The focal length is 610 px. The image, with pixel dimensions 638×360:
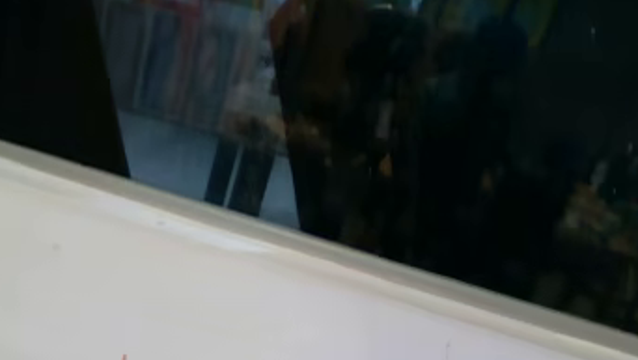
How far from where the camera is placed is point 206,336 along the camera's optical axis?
69.6cm

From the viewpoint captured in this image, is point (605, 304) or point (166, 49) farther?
point (605, 304)

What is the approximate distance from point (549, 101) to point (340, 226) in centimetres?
25.2

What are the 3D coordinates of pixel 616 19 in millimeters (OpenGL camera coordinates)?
(286, 153, -629)

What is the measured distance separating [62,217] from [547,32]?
1.807 feet

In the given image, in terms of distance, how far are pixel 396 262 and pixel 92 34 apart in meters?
0.421

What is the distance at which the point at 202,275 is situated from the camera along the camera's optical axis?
0.676m

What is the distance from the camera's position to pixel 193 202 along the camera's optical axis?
0.689 metres

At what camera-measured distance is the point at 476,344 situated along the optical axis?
67.0cm

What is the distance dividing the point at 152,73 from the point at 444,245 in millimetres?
376

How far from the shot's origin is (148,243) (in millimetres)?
672

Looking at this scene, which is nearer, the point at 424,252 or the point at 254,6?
the point at 254,6

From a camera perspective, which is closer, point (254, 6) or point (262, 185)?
point (254, 6)

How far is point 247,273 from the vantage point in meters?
0.672

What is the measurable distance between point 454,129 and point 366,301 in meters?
0.206

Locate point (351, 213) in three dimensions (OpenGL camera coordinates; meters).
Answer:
(0.035, -0.039, -0.689)

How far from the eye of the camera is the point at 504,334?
2.182 ft

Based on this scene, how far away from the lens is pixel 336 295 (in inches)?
26.39

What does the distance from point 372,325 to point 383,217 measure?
0.400 ft

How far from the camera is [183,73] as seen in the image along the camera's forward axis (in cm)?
65.9

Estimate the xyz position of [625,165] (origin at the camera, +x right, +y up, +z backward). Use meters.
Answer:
(0.316, 0.014, -0.661)
